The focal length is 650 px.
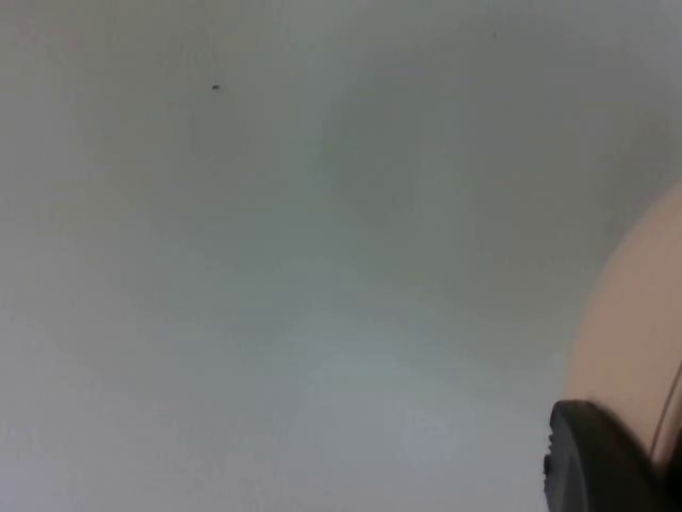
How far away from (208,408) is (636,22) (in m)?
0.222

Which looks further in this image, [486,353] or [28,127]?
[486,353]

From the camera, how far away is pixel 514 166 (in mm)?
253

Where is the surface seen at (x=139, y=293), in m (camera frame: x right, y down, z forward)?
(-0.078, 0.010, 0.247)

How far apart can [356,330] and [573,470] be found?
0.518 ft

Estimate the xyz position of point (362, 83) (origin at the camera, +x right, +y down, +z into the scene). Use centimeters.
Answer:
(0.7, -6.9, 24.6)

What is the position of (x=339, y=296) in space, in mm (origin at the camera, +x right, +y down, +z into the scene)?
(-2, 11, 255)

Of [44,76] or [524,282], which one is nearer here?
[44,76]

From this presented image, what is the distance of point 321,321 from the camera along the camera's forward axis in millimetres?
256

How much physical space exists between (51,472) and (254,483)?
77 millimetres

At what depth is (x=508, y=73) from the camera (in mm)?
250

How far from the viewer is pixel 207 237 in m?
0.247

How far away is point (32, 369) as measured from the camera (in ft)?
0.810

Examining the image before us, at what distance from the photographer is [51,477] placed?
25.3 centimetres

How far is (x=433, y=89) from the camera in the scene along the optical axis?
24.7 centimetres

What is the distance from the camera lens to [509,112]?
9.87 inches

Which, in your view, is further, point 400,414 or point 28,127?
point 400,414

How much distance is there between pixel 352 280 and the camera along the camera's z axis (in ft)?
0.835

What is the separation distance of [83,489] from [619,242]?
0.231 meters

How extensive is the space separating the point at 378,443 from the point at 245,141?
0.426 feet

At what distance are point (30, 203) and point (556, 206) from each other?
0.650ft
